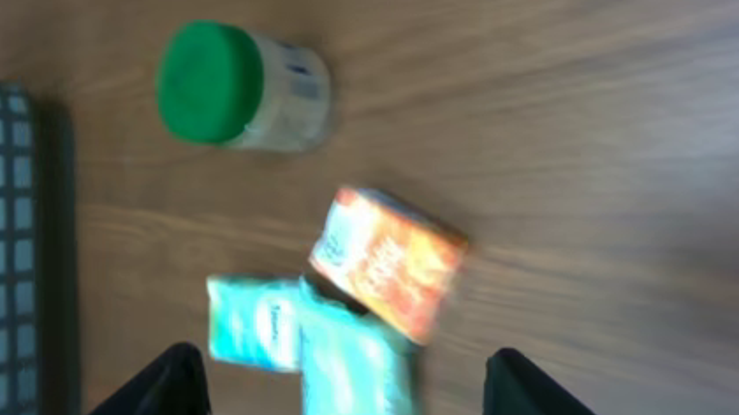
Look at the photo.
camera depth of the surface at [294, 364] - 13.6 in
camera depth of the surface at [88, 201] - 20.5 in
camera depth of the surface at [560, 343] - 10.8 in
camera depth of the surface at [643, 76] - 9.7 in
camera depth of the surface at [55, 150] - 20.7 in
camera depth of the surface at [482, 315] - 11.7 in
